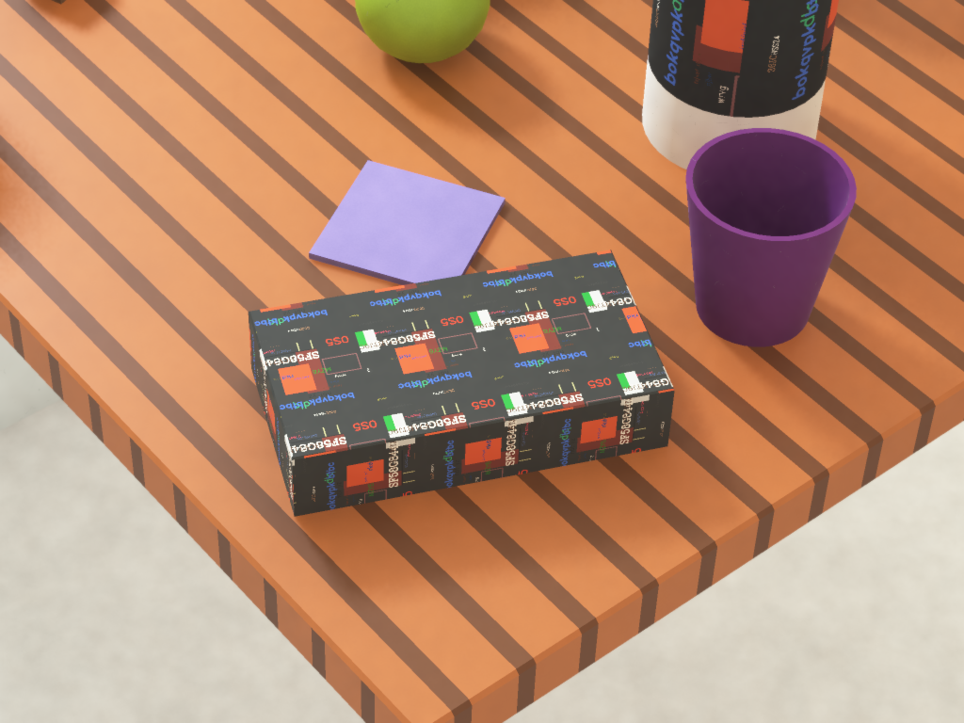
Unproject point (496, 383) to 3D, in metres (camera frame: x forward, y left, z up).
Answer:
(1.042, -0.006, -0.009)

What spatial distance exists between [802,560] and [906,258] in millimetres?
1093

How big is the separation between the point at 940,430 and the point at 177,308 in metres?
0.354

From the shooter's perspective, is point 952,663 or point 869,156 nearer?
point 869,156

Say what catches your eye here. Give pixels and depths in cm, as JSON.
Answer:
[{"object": "cup", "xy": [769, 200], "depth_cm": 112.4}, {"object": "tile", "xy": [406, 226], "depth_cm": 115.9}]

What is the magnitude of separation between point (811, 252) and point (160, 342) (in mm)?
295

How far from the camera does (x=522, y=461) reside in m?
1.049

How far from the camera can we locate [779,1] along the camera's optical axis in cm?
111.8

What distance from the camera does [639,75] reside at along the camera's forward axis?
4.099 feet

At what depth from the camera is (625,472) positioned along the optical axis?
1059mm

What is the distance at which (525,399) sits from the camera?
40.78 inches

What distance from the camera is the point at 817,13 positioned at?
44.71 inches

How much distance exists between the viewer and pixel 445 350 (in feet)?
3.461

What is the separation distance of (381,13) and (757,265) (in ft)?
0.855

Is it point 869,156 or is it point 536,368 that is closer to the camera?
point 536,368

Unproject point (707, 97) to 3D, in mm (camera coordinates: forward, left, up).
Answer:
(1162, -108, 126)

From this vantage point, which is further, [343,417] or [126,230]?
[126,230]

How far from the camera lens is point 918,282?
114.7 cm
